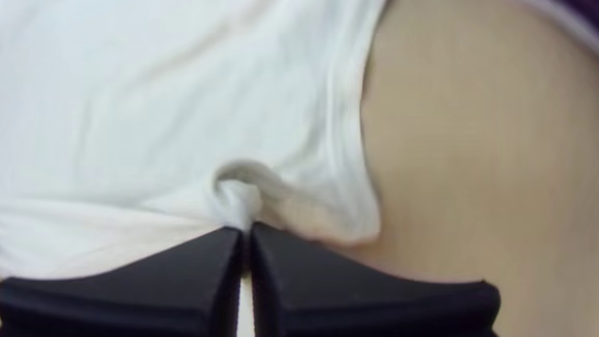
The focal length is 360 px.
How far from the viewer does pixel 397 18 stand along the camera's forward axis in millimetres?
228

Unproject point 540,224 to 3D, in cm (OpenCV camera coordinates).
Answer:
(15.1, 3.8, 18.3)

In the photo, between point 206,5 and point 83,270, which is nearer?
point 83,270

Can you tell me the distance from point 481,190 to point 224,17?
0.217 m

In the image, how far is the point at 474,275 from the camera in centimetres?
18.5

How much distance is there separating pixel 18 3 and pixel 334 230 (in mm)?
459

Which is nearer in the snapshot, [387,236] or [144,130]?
[387,236]

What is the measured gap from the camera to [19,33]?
294 millimetres

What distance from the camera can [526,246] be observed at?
0.182m

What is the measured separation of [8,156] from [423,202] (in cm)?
35.0

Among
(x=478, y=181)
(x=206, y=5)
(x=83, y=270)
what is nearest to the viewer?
(x=478, y=181)

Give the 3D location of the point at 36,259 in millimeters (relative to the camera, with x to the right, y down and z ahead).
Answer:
(-211, 82, 228)

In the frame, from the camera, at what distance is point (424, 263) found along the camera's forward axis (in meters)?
0.191

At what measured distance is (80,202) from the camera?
0.231m

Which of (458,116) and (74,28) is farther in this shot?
(74,28)

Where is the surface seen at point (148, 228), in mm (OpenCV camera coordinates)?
(-98, 41, 218)

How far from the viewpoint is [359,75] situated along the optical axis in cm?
22.2

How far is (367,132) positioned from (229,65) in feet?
0.346

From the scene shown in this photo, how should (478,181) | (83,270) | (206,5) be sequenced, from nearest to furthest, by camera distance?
1. (478,181)
2. (83,270)
3. (206,5)

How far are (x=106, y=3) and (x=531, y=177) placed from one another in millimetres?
377

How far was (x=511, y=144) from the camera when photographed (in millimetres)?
197

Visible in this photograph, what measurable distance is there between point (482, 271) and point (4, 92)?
0.450 m

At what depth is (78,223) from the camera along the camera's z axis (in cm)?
22.8
